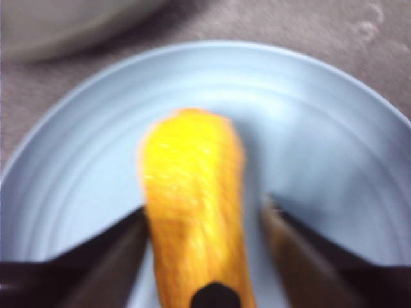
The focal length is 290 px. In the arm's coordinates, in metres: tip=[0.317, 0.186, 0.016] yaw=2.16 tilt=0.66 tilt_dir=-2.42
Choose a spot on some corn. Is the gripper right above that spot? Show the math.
Corn: pixel (192, 206)
Where the gripper would land: (210, 208)
Offset right in the picture ≈ -0.003 m
Offset up in the picture ≈ -0.001 m
Picture right, in the arm's axes = (cos(yaw), sin(yaw)) = (cos(2.16), sin(2.16)) = (-0.556, 0.831)
Picture up, in the arm's axes = (-sin(yaw), cos(yaw)) = (-0.831, -0.556)
Move = offset right · picture right + offset up · picture up = -0.003 · (-0.556, 0.831) + (-0.001) · (-0.831, -0.556) = (0.002, -0.002) m
Target = tip + move = (0.317, 0.186) + (0.002, -0.002) = (0.319, 0.184) m
Length of the move = √(0.002² + (-0.002)²) = 0.003 m
Lined up (within 0.02 m)? 0.003 < 0.02, so yes
